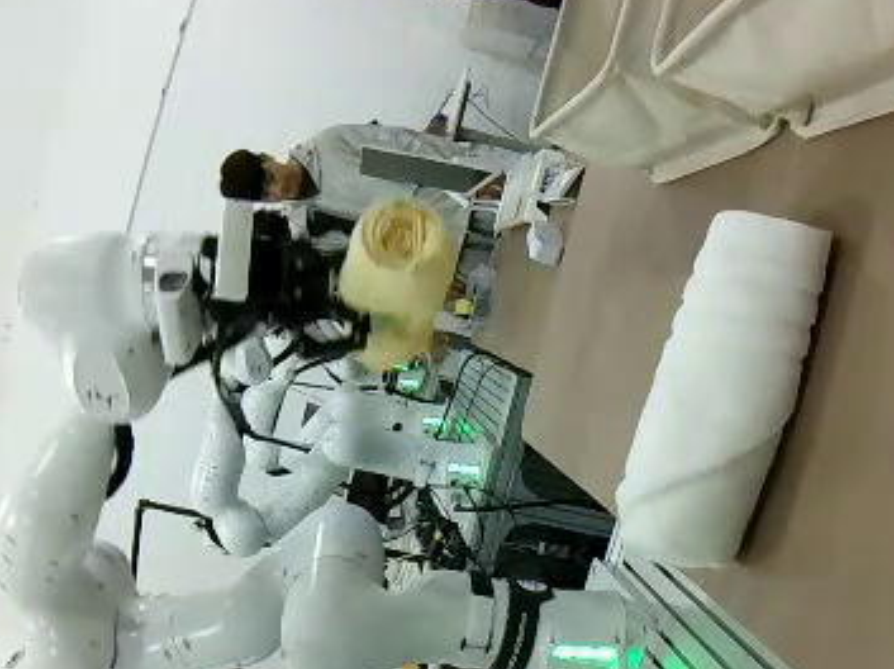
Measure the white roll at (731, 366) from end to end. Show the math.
Actual size ~ 20.9 cm
Edges: (667, 561), (780, 222)
Size in the image = sqrt((780 - 667)**2 + (561 - 222)**2) = 357 px
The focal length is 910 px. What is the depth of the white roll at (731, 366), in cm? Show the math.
Distance from the camera = focal length * actual size / size in the image = 910 * 20.9 / 357 = 53.3 cm
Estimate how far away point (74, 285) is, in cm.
71.8
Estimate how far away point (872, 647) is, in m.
0.41
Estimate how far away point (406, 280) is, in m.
0.72
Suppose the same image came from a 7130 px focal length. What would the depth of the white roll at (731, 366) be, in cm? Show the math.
Distance from the camera = focal length * actual size / size in the image = 7130 * 20.9 / 357 = 417.4 cm
